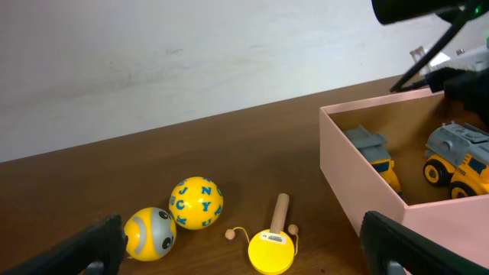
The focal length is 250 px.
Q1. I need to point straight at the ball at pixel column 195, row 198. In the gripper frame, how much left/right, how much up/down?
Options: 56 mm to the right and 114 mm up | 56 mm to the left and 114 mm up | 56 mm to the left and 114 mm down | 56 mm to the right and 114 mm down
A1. 56 mm to the left and 114 mm down

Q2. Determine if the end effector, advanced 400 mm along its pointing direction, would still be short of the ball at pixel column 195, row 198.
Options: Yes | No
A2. No

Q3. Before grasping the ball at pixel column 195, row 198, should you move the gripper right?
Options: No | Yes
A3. No

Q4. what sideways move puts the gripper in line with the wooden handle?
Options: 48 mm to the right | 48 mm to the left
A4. 48 mm to the right

